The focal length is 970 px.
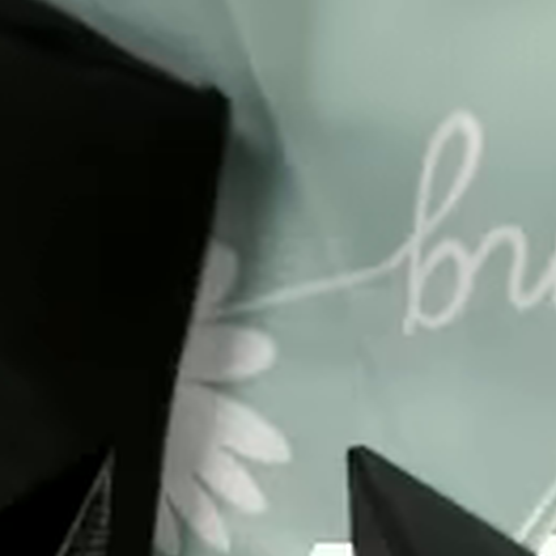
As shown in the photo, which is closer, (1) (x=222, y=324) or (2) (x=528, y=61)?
(2) (x=528, y=61)

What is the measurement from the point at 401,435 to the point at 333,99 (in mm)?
74

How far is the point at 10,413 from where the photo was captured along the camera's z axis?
10.40 inches

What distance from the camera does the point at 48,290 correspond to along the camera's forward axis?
0.787 ft

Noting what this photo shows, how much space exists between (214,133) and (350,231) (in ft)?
0.12

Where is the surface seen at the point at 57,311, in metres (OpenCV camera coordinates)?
(-0.056, 0.009, 0.242)

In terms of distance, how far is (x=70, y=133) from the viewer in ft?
0.73

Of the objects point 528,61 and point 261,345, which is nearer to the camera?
point 528,61

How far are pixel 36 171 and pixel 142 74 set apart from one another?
0.122 feet

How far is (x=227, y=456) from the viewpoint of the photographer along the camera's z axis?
0.25 m

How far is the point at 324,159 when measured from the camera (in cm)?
19.9

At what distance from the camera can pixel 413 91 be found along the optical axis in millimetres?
185

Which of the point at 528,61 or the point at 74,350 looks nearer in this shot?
the point at 528,61

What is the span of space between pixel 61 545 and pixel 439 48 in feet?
0.35

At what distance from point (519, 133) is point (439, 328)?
0.04m

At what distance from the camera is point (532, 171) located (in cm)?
17.6

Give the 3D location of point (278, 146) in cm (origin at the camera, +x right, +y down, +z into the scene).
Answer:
(0.0, -2.8, 20.4)

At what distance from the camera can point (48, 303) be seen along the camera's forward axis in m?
0.24

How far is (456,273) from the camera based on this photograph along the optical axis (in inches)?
7.52

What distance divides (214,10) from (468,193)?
0.214 ft

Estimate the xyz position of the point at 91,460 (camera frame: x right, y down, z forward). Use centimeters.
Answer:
(-3.5, 3.5, 18.3)
